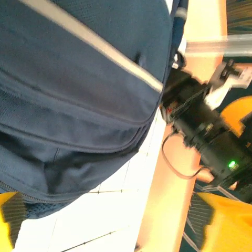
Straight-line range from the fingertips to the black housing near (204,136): 235 mm.
